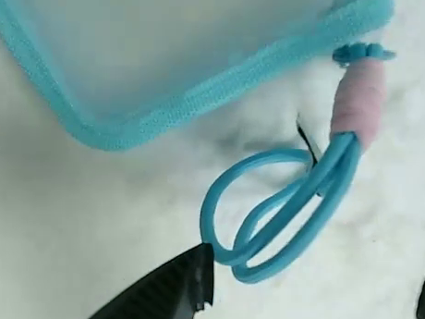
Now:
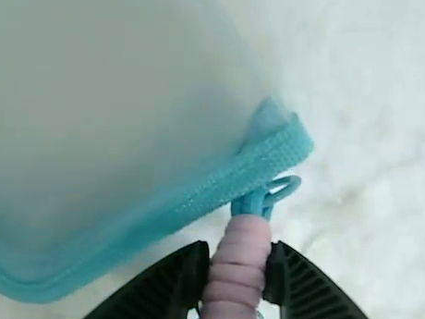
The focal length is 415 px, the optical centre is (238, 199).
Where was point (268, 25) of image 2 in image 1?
out of view
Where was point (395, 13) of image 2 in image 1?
out of view
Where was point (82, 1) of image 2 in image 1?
out of view
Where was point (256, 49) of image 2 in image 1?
out of view
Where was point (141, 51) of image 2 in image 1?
out of view
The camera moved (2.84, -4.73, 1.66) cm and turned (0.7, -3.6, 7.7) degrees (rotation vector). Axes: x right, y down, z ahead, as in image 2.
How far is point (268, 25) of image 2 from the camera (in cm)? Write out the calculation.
Match in image 1: out of view, so can't triangulate
Depth ≈ 13.3 cm
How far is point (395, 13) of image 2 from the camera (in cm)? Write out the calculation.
Match in image 1: out of view, so can't triangulate
Depth ≈ 13.1 cm
